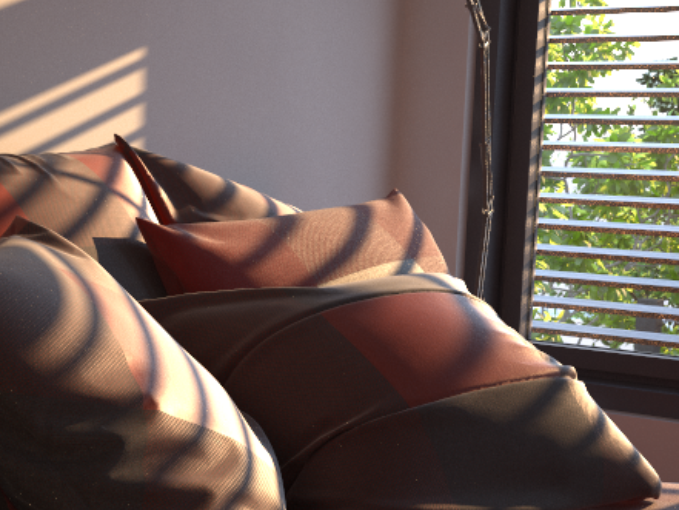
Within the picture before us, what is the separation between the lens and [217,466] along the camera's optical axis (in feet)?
5.11

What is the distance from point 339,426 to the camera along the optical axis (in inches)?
71.4

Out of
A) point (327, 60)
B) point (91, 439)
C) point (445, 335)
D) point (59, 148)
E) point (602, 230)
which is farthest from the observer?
point (602, 230)

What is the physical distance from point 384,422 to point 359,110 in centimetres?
183

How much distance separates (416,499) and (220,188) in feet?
3.19

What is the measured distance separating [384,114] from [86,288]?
2059mm

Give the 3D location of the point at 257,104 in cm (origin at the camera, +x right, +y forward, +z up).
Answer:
(-19, 314, 35)

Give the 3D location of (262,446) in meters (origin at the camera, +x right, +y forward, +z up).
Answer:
(-0.10, 1.74, -0.25)

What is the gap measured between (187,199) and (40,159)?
0.36 m

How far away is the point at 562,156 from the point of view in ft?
12.0

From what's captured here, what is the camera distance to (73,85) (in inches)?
103

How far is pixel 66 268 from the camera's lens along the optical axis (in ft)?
5.62

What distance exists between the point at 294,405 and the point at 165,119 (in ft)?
3.77

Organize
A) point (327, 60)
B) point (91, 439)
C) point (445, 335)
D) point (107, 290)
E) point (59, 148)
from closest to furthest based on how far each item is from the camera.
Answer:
point (91, 439) < point (107, 290) < point (445, 335) < point (59, 148) < point (327, 60)

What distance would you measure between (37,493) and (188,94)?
1.60 metres

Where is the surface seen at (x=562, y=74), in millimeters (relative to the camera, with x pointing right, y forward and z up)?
(583, 3651, 471)

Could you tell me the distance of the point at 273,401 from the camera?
1.88 m

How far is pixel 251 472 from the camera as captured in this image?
1599 millimetres

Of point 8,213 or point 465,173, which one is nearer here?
point 8,213

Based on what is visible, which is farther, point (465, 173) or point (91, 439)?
point (465, 173)

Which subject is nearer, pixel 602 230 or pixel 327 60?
pixel 327 60

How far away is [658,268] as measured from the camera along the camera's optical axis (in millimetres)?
3532

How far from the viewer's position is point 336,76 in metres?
3.42
